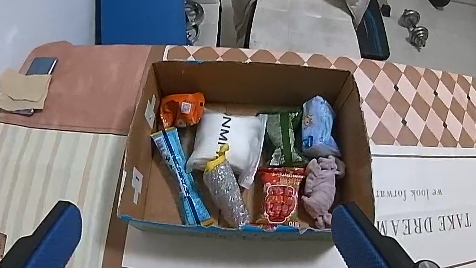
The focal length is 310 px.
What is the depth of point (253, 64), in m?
0.470
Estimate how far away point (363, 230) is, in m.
0.088
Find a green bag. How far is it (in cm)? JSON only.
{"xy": [283, 137], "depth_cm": 46.8}
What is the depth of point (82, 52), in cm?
65.4
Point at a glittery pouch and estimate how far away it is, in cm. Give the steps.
Position in the image: (228, 190)
Edges: (208, 193), (238, 184)
Apparent size = √((238 − 208)² + (193 − 184)²) = 31 px
Actual size ≈ 4.5 cm
Distance = focal length × actual size / apparent size = 310 × 4.5 / 31 = 45.0 cm
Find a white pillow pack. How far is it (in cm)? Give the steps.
Position in the image: (233, 140)
Edges: (196, 133), (261, 153)
Apparent size = √((261 − 196)² + (153 − 133)²) = 68 px
Actual size ≈ 10.6 cm
Distance = focal length × actual size / apparent size = 310 × 10.6 / 68 = 48.3 cm
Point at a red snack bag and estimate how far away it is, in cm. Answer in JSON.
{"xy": [281, 195], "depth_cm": 43.0}
